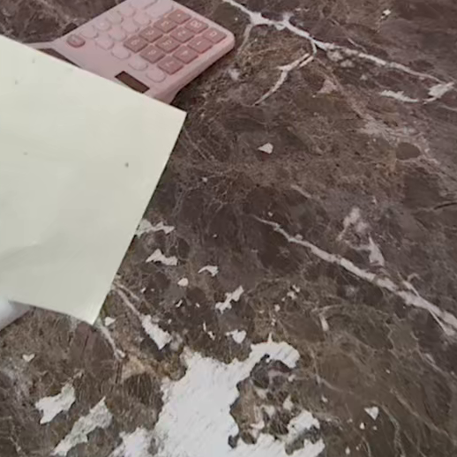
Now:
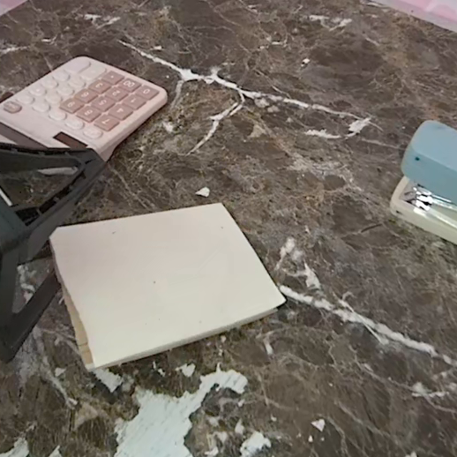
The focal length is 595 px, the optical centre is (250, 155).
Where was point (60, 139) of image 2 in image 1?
[122, 79]
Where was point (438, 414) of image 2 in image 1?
out of view
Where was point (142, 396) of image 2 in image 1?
[190, 357]
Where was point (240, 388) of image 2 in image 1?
[291, 362]
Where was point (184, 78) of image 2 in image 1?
[254, 22]
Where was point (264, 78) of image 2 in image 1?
[339, 28]
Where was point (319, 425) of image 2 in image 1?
[372, 413]
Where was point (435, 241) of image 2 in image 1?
out of view
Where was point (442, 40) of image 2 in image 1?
out of view
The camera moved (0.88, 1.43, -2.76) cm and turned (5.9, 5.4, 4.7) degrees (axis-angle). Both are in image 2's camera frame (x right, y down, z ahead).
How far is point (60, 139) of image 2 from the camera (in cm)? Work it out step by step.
Match in image 1: (122, 79)
Lens distortion: small, but non-square pixels can throw off triangulation
Estimated depth ≈ 48.7 cm
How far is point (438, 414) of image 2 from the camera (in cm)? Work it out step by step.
Match in image 1: out of view, so can't triangulate
Estimated depth ≈ 34.1 cm
